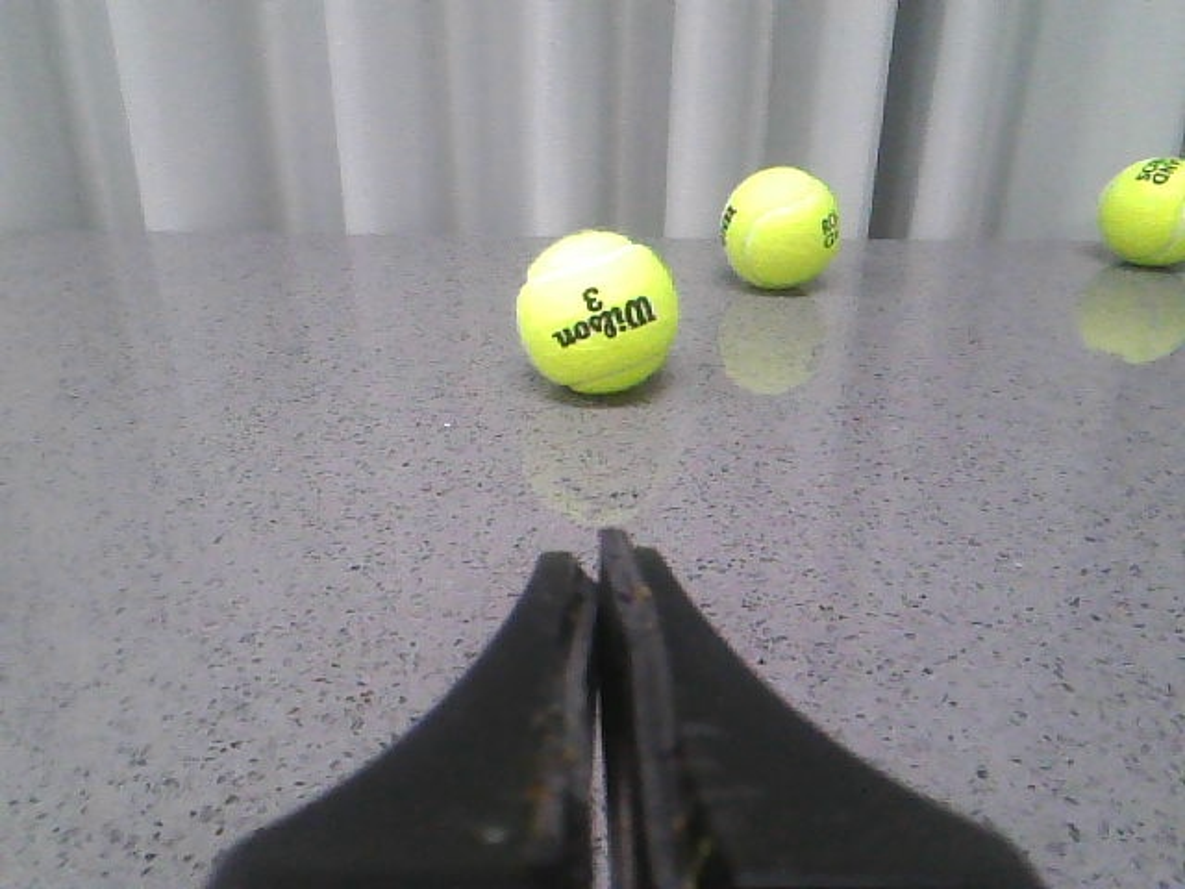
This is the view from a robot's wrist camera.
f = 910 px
### I'd like to know the width of the tennis ball at pixel (780,221). Answer in cm.
6.0 centimetres.

### What is the true 3D distance from the Wilson ball at pixel (1141,202) to the tennis ball at pixel (780,221), in cm?
22.4 centimetres.

### In this picture, how far from the camera is the Wilson ball at pixel (1141,202), in cm?
52.3 centimetres.

